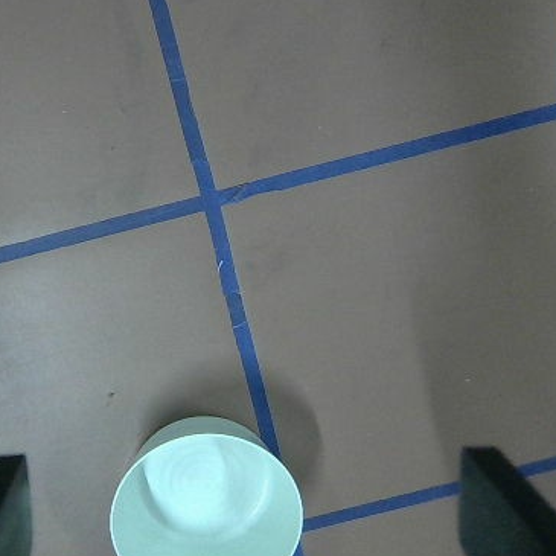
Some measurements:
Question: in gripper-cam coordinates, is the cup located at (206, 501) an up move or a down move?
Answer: down

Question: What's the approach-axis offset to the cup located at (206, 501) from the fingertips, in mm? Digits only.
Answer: 303

